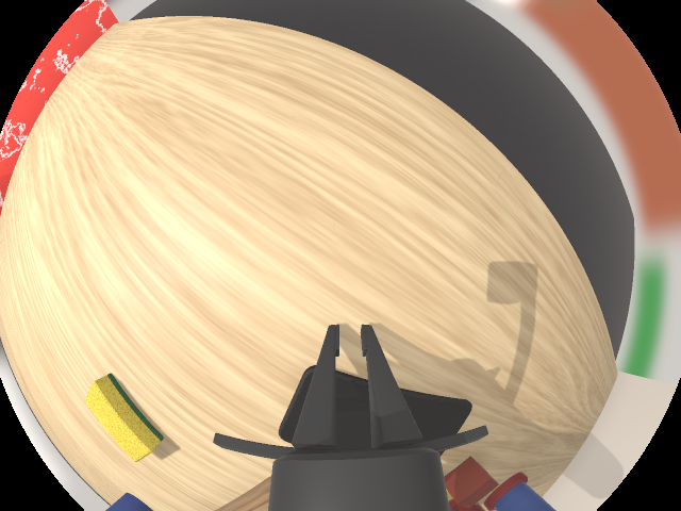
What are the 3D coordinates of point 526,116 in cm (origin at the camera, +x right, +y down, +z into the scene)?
(148.8, -111.2, 111.3)

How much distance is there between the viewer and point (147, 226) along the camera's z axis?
0.136 m

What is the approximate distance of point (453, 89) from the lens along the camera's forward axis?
102.5 centimetres

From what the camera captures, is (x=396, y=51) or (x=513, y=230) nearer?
(x=513, y=230)

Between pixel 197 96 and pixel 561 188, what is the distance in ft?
7.030

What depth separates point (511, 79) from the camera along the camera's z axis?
1.148 meters

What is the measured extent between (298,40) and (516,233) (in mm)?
302

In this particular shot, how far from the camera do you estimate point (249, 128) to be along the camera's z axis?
5.90 inches

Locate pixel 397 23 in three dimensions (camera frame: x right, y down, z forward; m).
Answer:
(0.444, -1.803, 1.042)

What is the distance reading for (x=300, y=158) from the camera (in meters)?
0.153

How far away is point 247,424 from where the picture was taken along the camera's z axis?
135 mm

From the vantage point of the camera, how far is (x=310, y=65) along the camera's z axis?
0.160m

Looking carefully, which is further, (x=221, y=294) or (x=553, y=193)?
(x=553, y=193)

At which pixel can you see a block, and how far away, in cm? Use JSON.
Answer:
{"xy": [464, 473], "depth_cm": 13.6}

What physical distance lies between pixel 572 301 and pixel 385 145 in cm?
31.7

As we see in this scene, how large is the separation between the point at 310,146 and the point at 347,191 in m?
0.046

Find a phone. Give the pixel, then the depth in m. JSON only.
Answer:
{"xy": [355, 412], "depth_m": 0.137}

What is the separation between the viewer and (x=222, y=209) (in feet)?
0.474
